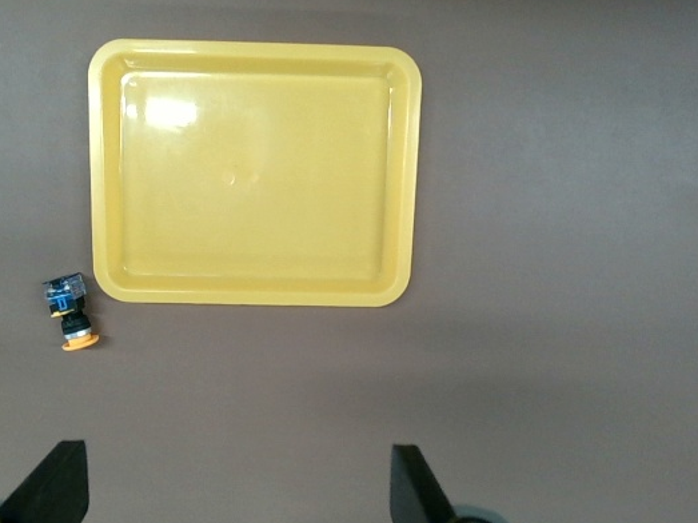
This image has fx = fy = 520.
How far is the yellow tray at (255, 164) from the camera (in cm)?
53.4
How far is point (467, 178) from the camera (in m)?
0.558
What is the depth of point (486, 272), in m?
0.574
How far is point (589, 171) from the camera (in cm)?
55.8
